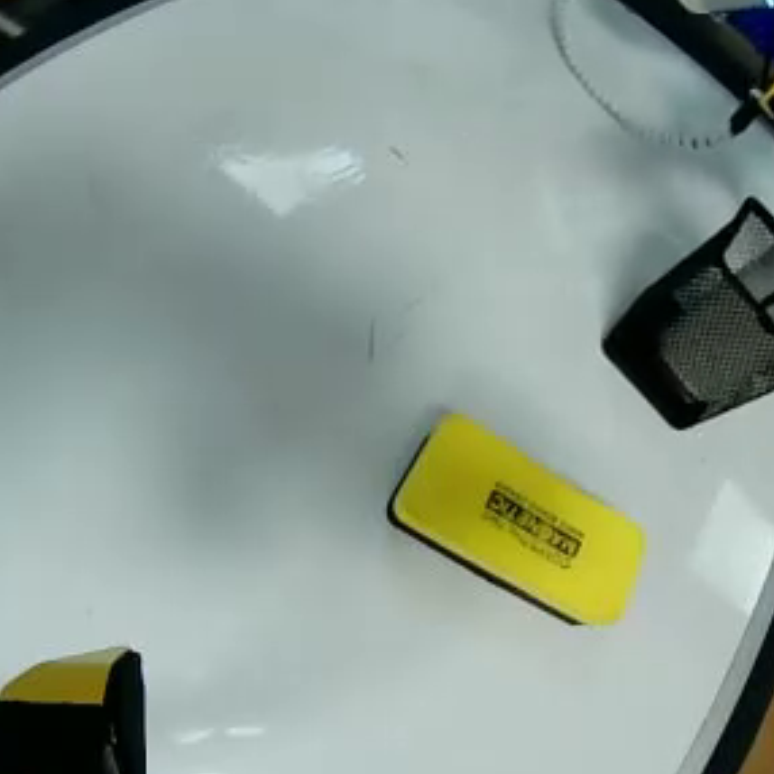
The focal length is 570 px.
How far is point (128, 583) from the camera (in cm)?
18.8
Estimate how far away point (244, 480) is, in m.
0.219
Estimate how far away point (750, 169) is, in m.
0.465
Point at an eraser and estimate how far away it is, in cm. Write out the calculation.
Position in the image: (518, 518)
Endpoints: (492, 581), (556, 474)
Apparent size = √((556 - 492)² + (581 - 474)²) = 125 px
Physical size ≈ 5.1 cm
Depth = focal length · physical size / apparent size = 570 · 5.1 / 125 = 23.3 cm
